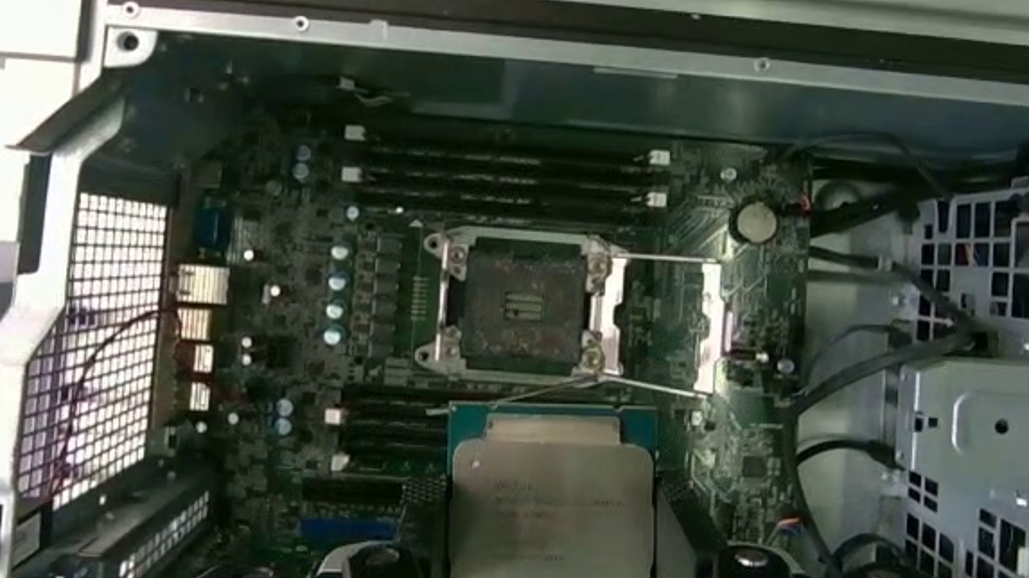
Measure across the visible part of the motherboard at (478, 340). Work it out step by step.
True size ≈ 28.5 cm
Opposite edges: (214, 320), (794, 365)
Size in pixels = √((794 − 214)² + (365 − 320)²) = 582 px
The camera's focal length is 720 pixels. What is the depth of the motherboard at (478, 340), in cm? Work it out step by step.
Distance = focal length × true size / size in pixels = 720 × 28.5 / 582 = 35.3 cm
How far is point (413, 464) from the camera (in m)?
0.35
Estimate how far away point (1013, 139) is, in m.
0.31
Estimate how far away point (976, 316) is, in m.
0.32
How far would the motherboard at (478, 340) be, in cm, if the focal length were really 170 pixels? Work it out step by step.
Distance = focal length × true size / size in pixels = 170 × 28.5 / 582 = 8.3 cm
